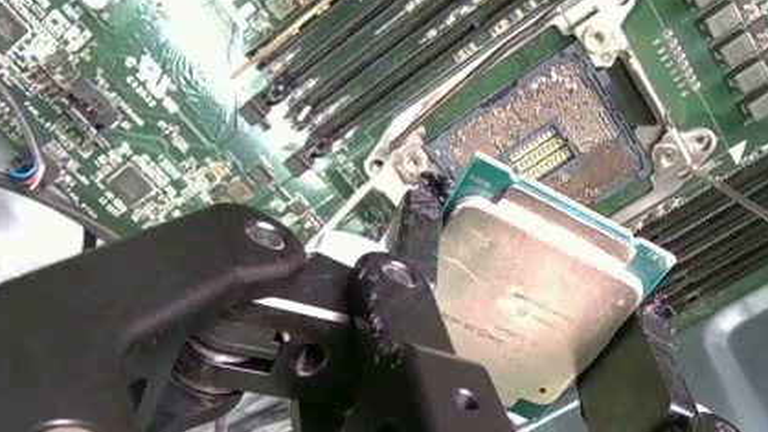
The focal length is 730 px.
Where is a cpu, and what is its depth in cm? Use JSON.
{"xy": [539, 298], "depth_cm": 14.5}
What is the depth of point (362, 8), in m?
0.218
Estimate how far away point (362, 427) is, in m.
0.096
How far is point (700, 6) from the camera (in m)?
0.217
